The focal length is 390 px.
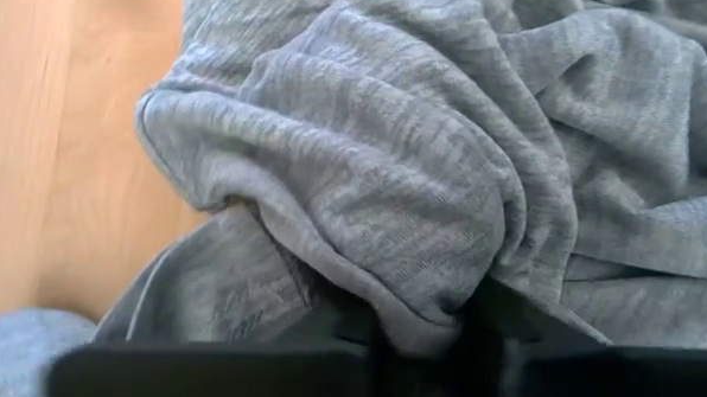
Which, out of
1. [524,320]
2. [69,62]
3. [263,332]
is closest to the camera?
[524,320]

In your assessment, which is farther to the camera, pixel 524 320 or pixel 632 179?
pixel 632 179

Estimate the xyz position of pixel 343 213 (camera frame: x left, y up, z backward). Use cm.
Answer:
(0.2, -0.3, -7.7)

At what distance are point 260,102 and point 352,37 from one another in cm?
2.4

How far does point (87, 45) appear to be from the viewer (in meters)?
0.13

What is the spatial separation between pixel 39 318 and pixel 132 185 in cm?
4.6

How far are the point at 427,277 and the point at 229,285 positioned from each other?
0.04 metres

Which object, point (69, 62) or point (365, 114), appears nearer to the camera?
point (365, 114)

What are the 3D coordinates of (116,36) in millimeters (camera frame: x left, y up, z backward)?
(76, 52, -125)

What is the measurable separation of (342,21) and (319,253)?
49 mm

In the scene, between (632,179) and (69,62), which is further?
(69,62)

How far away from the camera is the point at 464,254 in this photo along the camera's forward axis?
0.250ft

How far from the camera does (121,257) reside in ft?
0.43

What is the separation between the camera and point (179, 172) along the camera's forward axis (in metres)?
0.09

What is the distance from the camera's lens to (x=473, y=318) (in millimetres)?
71

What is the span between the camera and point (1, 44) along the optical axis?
0.433 ft

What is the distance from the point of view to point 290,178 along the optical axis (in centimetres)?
8.1

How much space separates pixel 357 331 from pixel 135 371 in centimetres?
3.4

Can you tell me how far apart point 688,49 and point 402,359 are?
0.324ft

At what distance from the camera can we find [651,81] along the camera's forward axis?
0.09 m

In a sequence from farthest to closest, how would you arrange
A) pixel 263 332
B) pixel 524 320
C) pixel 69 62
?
pixel 69 62, pixel 263 332, pixel 524 320

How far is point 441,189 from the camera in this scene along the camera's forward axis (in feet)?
0.24

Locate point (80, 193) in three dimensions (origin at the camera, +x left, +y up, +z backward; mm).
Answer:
(94, 2, -133)
